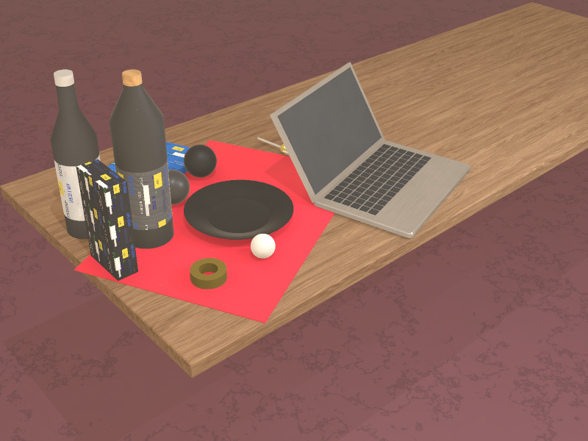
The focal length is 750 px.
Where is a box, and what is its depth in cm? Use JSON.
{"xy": [108, 218], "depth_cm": 116.9}
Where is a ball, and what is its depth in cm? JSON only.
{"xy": [262, 245], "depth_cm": 127.0}
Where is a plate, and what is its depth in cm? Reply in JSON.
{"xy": [238, 209], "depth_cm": 141.6}
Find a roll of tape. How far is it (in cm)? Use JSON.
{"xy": [208, 279], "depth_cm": 121.5}
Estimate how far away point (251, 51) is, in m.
3.99
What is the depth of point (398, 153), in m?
1.59
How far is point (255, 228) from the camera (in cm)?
136.4
